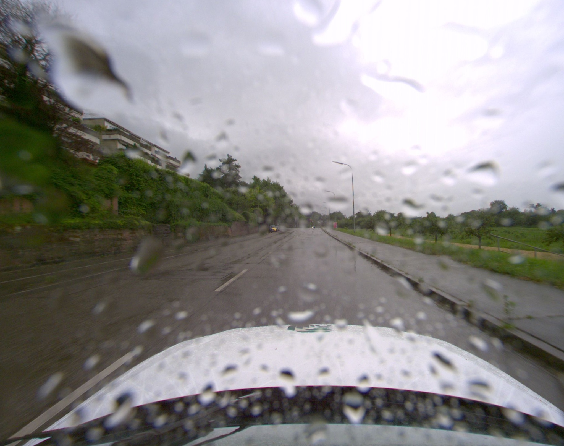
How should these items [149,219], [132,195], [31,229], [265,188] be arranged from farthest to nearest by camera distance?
[265,188], [149,219], [132,195], [31,229]

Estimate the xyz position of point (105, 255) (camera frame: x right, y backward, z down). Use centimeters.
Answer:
(-805, -1314, 145)

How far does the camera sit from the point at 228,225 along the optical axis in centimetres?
3199

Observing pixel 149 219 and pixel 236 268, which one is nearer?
pixel 236 268

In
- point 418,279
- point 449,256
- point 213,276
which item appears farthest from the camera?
point 449,256

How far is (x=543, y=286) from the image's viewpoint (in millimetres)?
4932

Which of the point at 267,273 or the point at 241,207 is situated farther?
the point at 241,207

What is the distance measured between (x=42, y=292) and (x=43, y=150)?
365 inches

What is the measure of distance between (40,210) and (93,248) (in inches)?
91.6

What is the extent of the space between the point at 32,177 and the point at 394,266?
13.5 metres

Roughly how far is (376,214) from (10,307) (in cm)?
7143

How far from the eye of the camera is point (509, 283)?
5226 mm

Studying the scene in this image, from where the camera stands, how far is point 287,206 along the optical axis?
7725 cm

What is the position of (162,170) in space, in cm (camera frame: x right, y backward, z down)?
(-887, -2107, -390)

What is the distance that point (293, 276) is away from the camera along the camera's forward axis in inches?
309

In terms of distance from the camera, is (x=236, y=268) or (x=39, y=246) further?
(x=39, y=246)

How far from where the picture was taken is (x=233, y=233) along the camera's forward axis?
111 feet

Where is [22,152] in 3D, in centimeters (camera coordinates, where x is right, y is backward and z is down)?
(-1037, -1182, -282)

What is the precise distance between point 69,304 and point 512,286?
895 centimetres

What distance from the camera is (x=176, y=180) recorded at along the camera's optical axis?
2234 cm

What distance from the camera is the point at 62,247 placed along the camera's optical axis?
11224mm

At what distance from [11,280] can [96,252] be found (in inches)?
196

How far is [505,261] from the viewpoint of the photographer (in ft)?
21.9
